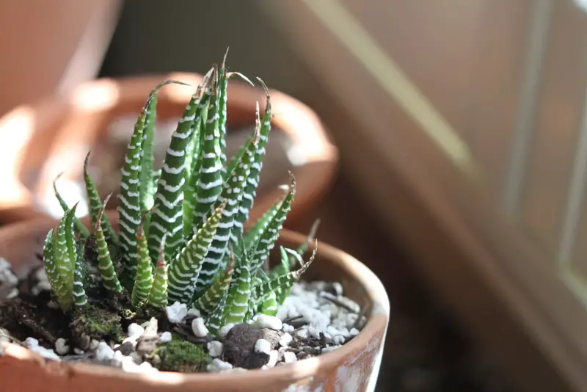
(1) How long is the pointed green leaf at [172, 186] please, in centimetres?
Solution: 5.4 centimetres
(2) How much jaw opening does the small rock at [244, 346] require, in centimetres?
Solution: 1.3 centimetres
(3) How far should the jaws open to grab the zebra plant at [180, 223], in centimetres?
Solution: 8.1 centimetres
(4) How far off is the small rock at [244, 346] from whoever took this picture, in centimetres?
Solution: 31.3 centimetres
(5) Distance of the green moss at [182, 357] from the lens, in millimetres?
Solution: 309 millimetres
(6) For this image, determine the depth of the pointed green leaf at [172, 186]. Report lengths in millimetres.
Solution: 322 millimetres
